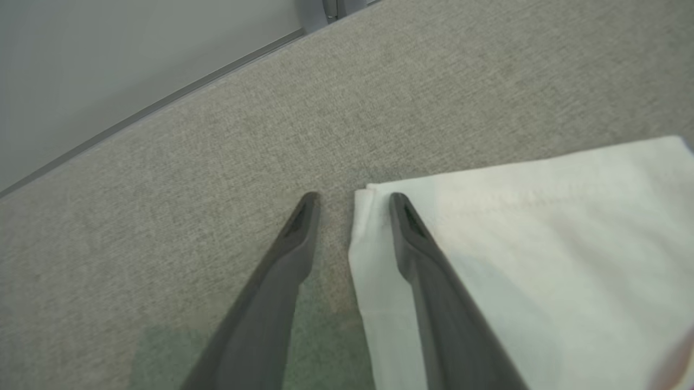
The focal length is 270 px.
Distance of the point at column 560, row 326 from the lens (inches)?
3.4 inches
Range to the point at column 551, row 191 (inches)?
3.9 inches
Could you tell me how far apart the point at column 560, row 326 and the point at column 123, row 264 really are (inches)?
6.4 inches
I need to know which of the point at column 584, row 358 and the point at column 123, row 264 is farther from the camera.
the point at column 123, row 264
